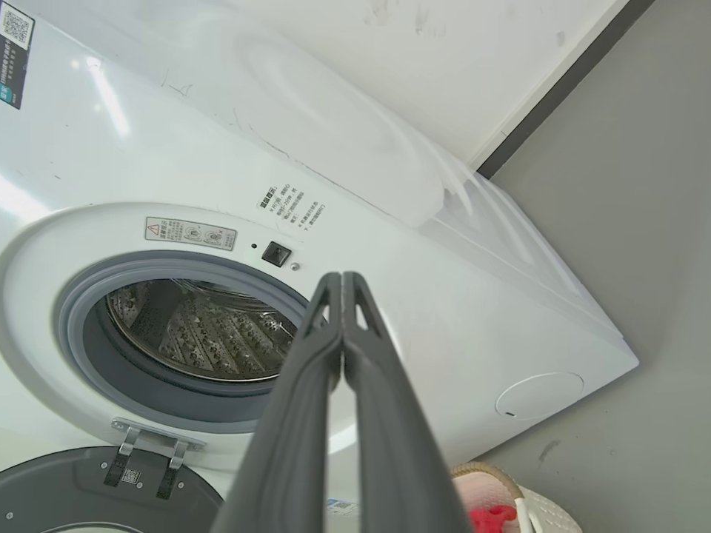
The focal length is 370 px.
**The spot at (651, 466) is how far from the camera? No need to be exact. Tell me briefly.**
43 cm or so.

**Which one is more distant from the lens: the spot at (243, 381) or the spot at (79, 233)? Answer in a sentence.**
The spot at (243, 381) is the more distant one.

**Could you estimate how far the spot at (558, 277) is from the camera? No need to be exact. Answer in a sentence.**
The depth is 53 cm.

**Of the spot at (440, 101) and the spot at (393, 169), is the latter farther from the camera?**
no

